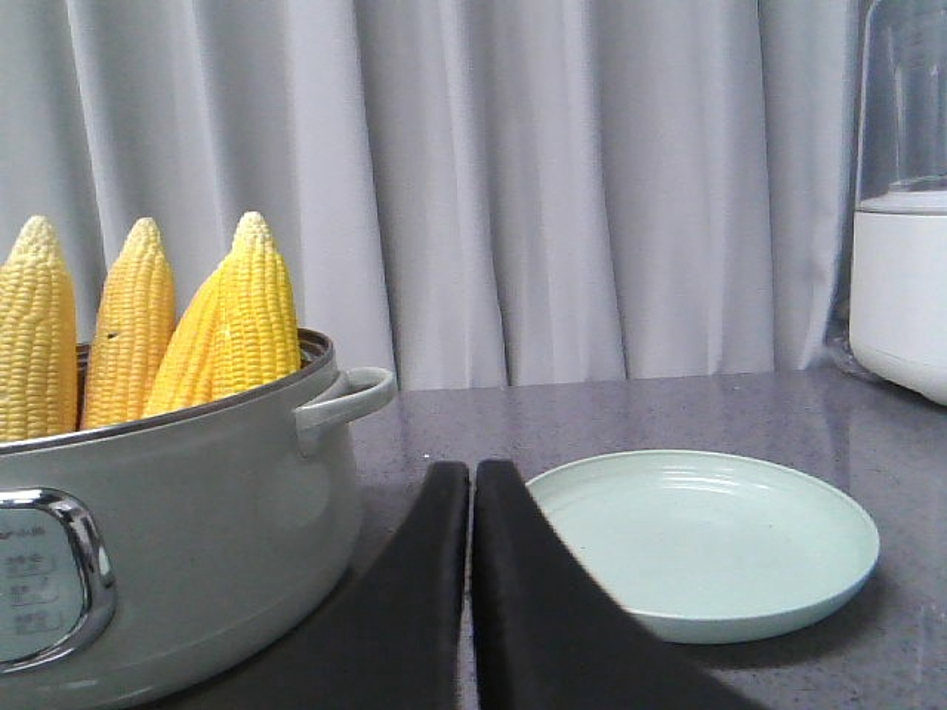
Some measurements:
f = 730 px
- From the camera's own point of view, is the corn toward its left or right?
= left
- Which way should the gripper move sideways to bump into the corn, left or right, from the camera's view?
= left
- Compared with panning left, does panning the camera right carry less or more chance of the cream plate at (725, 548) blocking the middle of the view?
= more
